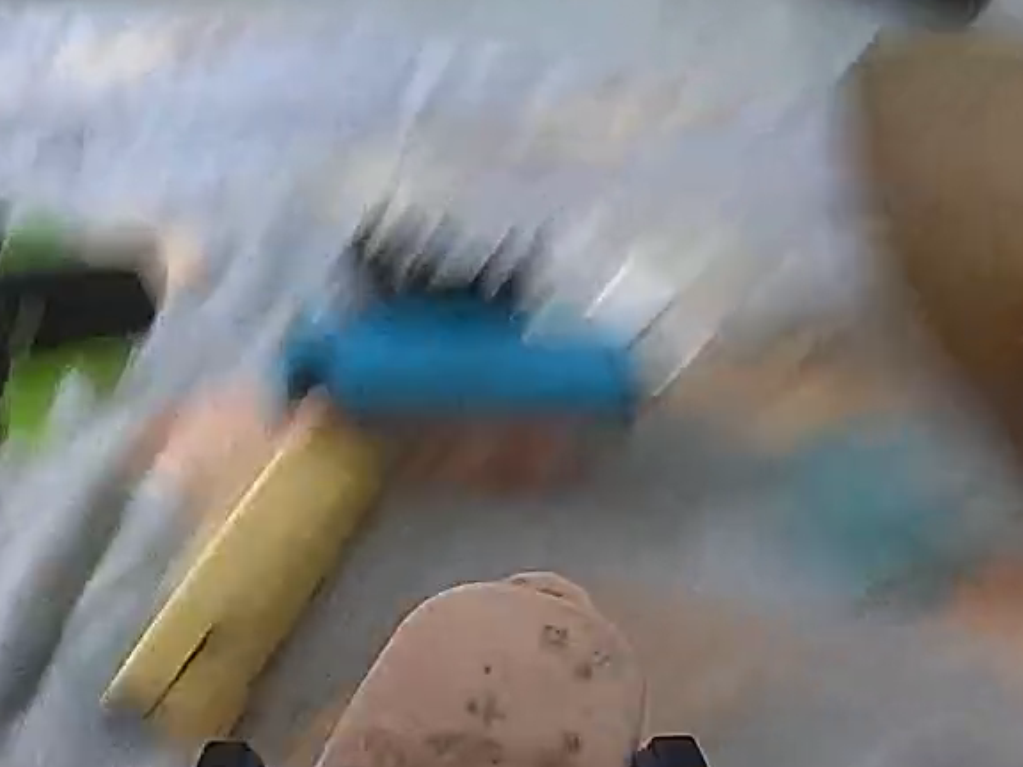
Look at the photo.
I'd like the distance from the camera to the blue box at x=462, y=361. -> Looks like 22.8 cm.
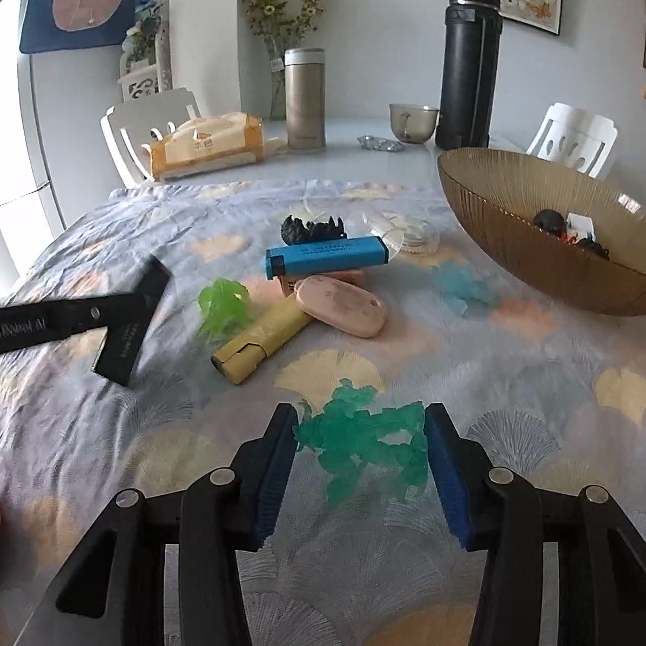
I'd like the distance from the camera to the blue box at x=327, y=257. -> Looks like 20.8 cm.
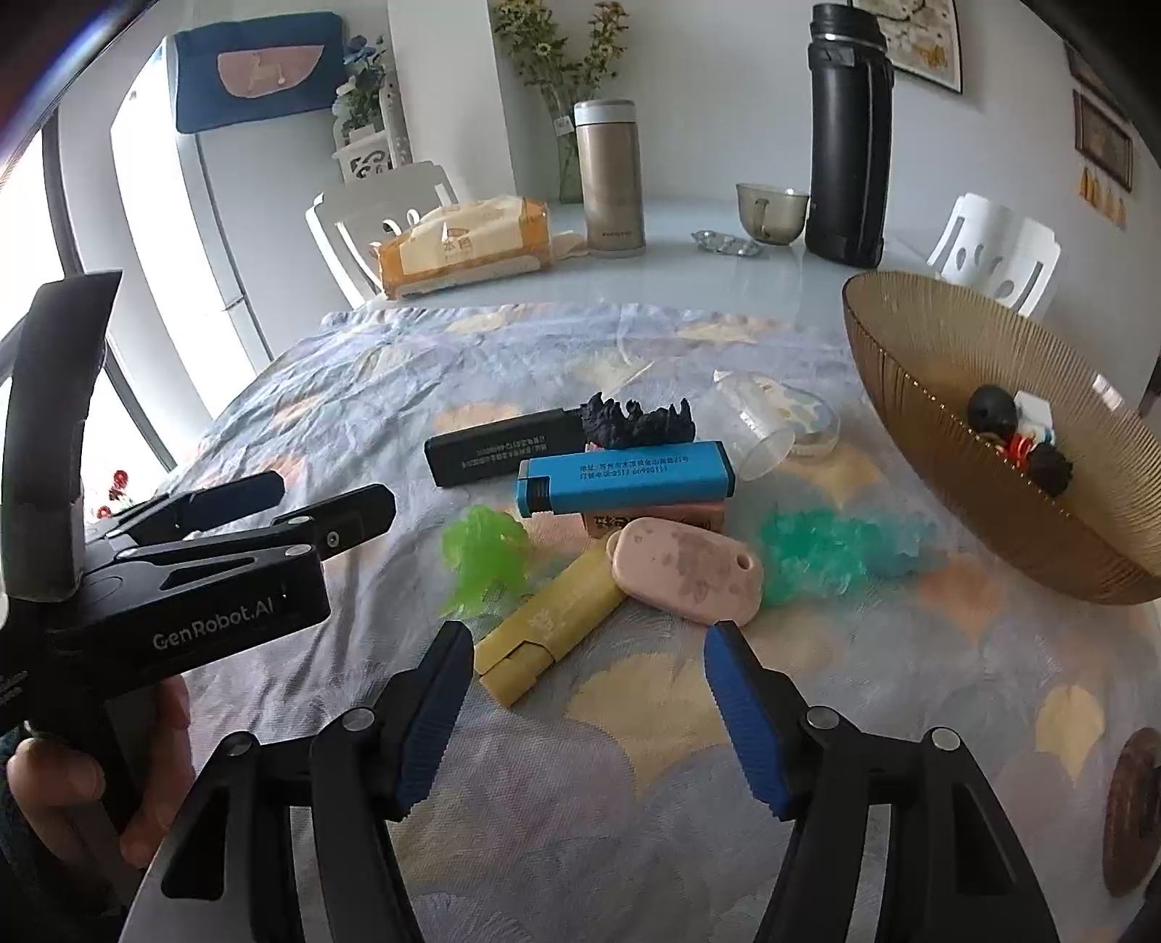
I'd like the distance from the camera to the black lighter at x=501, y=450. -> Looks like 20.6 cm.
